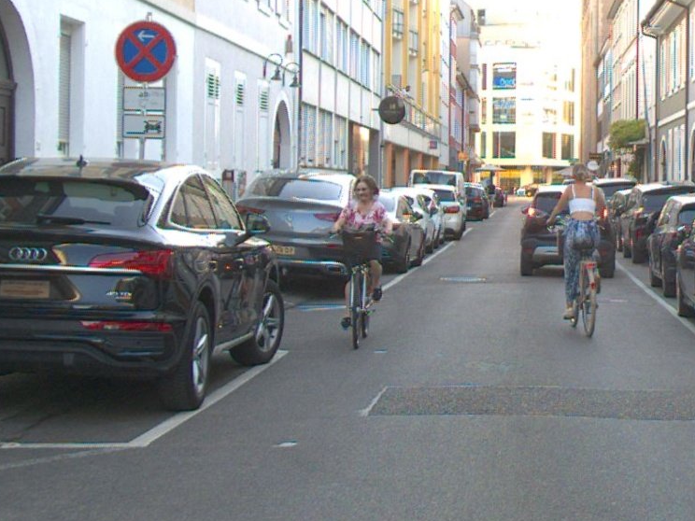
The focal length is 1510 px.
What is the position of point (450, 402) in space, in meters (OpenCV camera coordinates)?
(0.73, 0.96, 10.76)

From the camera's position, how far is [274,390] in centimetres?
1173

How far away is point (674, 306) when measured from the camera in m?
20.1

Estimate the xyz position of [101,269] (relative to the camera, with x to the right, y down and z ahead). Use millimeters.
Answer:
(-1535, 47, 9909)

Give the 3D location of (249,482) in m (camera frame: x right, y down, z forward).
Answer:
(-0.49, 1.08, 8.00)

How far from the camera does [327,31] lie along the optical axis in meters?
43.5

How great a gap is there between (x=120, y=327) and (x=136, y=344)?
0.14m

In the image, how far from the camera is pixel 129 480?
8250mm

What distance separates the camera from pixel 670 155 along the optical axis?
59.5 metres

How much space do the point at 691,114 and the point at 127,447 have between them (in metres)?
45.4

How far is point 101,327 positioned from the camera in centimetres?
988

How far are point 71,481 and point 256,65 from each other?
2492 cm

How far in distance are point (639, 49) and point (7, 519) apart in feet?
237

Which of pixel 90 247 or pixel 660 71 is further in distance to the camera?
pixel 660 71

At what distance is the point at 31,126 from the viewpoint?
61.2 ft

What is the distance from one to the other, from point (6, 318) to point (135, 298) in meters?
0.78

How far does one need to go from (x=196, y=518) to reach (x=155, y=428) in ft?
8.89

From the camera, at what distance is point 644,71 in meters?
72.8

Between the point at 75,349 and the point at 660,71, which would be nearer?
the point at 75,349

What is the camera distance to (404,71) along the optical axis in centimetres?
7300
